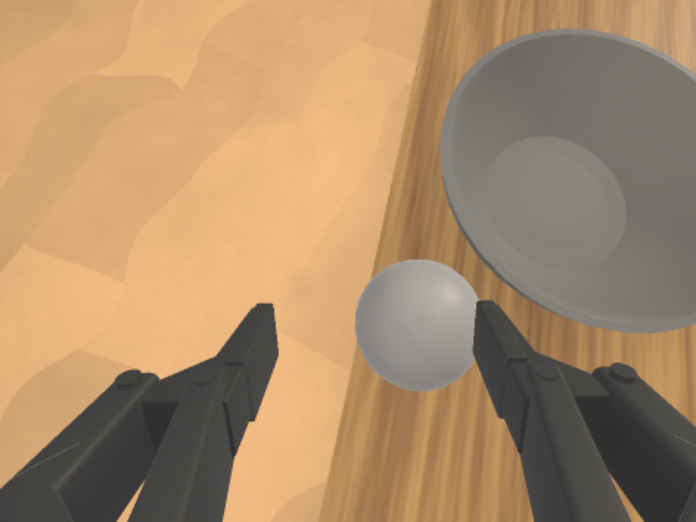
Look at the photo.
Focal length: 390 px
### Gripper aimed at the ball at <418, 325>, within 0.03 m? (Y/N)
Y.

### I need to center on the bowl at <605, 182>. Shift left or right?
Right.

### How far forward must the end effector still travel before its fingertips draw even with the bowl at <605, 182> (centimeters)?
~8.2 cm.

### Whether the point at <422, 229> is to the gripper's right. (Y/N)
Y.

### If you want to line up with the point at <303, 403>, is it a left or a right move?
Left.

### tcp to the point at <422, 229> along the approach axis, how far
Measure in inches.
~2.7 in.

